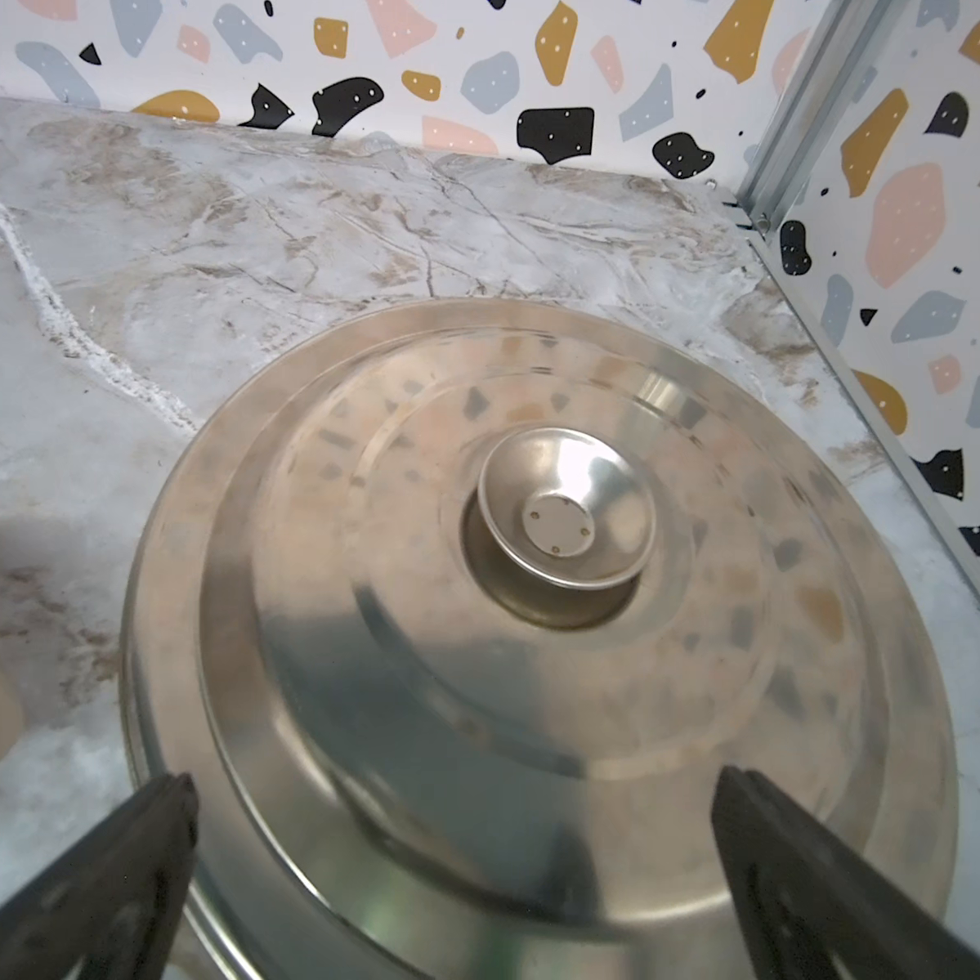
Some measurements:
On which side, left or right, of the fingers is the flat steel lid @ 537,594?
right

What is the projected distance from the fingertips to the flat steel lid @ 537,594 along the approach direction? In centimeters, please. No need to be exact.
7 centimeters

